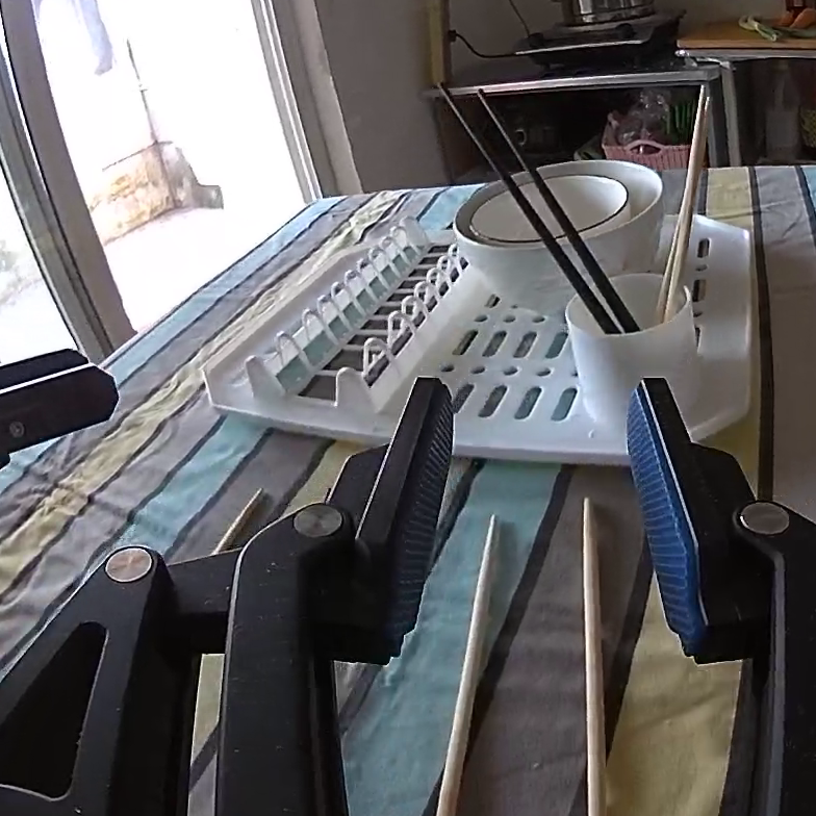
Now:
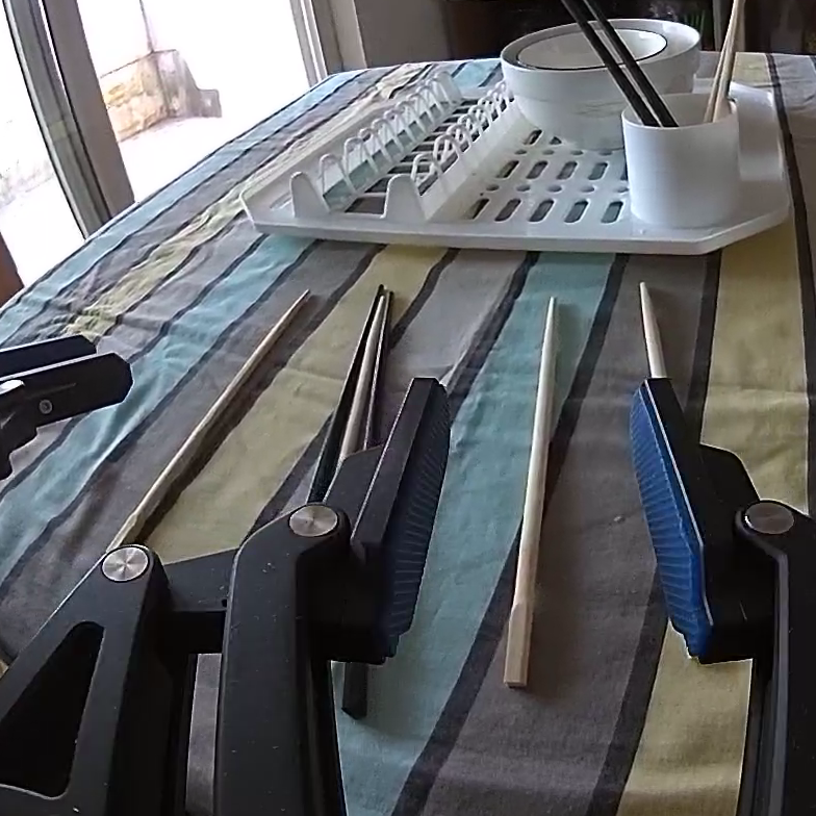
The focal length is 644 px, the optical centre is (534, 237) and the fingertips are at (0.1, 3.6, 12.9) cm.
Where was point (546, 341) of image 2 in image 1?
[483, 568]
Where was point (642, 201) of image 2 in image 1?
[592, 400]
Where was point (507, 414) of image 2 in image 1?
[439, 649]
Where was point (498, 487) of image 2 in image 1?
[424, 727]
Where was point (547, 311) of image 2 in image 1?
[487, 532]
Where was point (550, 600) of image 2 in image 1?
out of view
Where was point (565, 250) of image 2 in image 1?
[510, 459]
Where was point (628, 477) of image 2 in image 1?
[549, 723]
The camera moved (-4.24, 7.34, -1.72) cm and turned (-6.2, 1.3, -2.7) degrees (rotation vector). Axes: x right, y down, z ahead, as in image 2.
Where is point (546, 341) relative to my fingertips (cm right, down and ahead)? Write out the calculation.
Match in image 1: (483, 568)
Lens distortion: too large to triangulate
Depth by eye ≈ 29.8 cm
Right of the camera = (x - centre x) · depth / focal length = (546 - 534) · 29.8 / 644 = 0.6 cm
Down from the camera = (y - centre y) · depth / focal length = (341 - 237) · 29.8 / 644 = 4.8 cm
Offset = (right, down, depth) - fingertips = (0.6, 4.8, 29.8) - (0.1, 3.6, 12.9) = (0.5, 1.2, 16.9) cm
Is that point where the fingertips would close? no
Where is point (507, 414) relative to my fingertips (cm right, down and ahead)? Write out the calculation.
Match in image 1: (439, 649)
Lens distortion: too large to triangulate
Depth by eye ≈ 26.5 cm
Right of the camera ≈ -1.1 cm
Down from the camera ≈ 7.5 cm
Offset = (right, down, depth) - fingertips = (-1.1, 7.5, 26.5) - (0.1, 3.6, 12.9) = (-1.2, 3.9, 13.6) cm
Is that point where the fingertips would close? no
